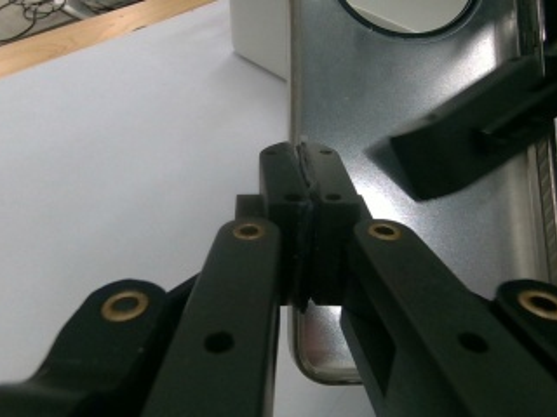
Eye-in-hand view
Tell me if the spot at pixel 13,303 is beyond 40 cm from the camera.
No.
What distance is the spot at pixel 401,251 from the camera at, in cm? No need to be exact.
About 7 cm.
How far is the spot at pixel 301,165 from where the picture was taken, in cm? No need to be exact.
About 11 cm.
i need the depth for the spot at pixel 507,228
I need it in cm. No need to be exact.
About 15 cm.
How much is the distance from the spot at pixel 268,197 to the spot at pixel 507,228, in cm? No need to be exact.
About 11 cm.
Report the depth value at the spot at pixel 56,65. I need it in cm. No need to be exact.
About 36 cm.
From where the camera sits, does the spot at pixel 477,270 lie nearer than the spot at pixel 268,197?
No.
Could you work out the distance between the spot at pixel 401,251 and the spot at pixel 477,270, in cm? No need to be exact.
About 9 cm.
